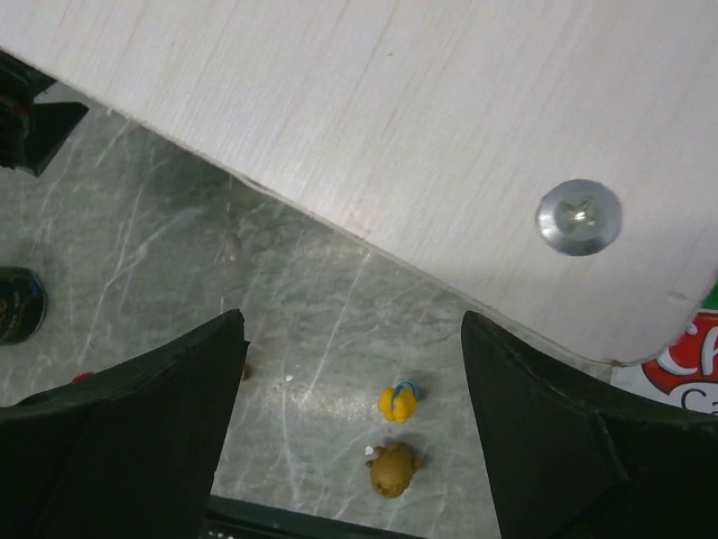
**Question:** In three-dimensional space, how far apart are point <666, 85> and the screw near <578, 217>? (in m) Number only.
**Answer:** 0.023

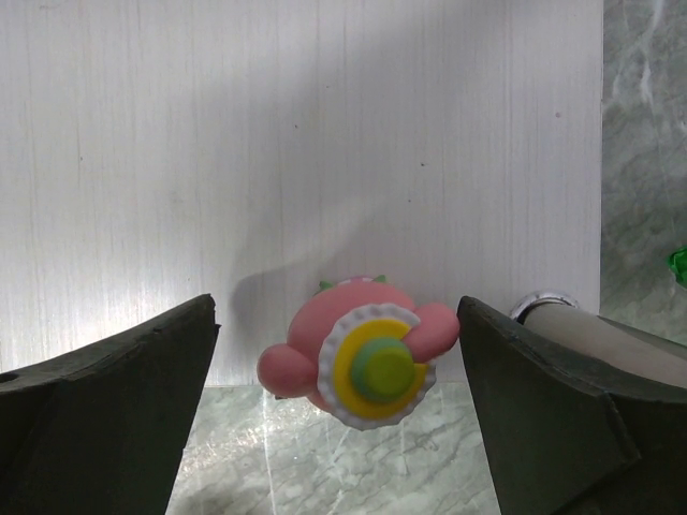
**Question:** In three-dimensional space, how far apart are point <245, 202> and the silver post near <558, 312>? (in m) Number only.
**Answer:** 0.123

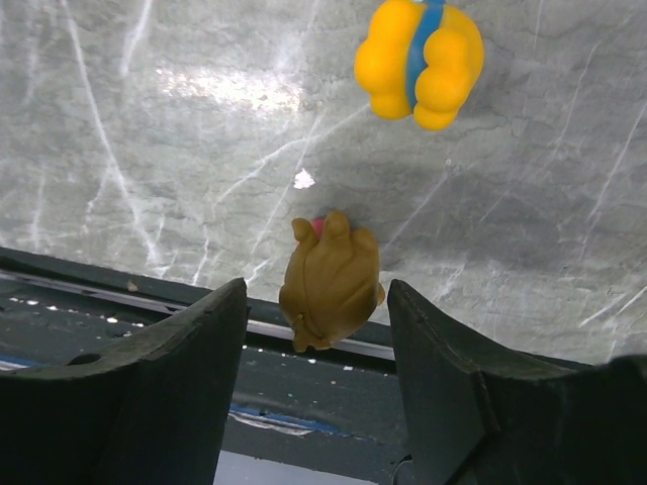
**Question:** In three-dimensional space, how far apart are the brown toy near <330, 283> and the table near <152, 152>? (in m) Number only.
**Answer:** 0.099

